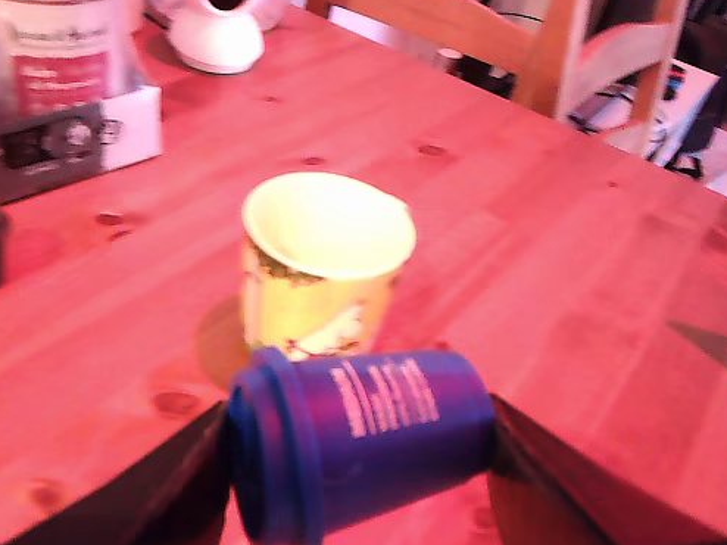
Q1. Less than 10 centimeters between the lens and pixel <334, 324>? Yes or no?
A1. no

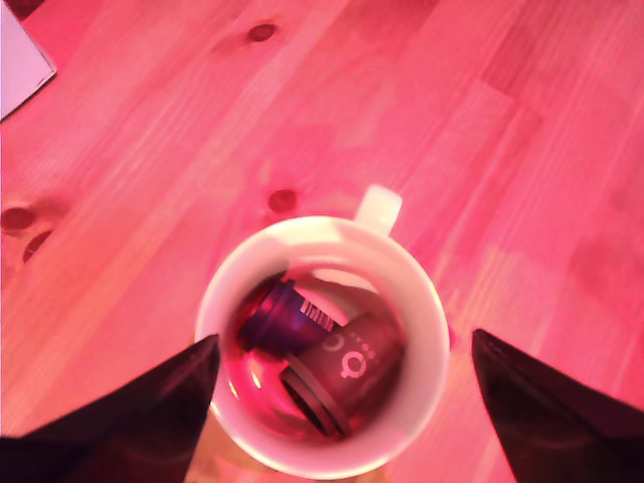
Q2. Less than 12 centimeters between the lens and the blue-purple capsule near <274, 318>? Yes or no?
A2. no

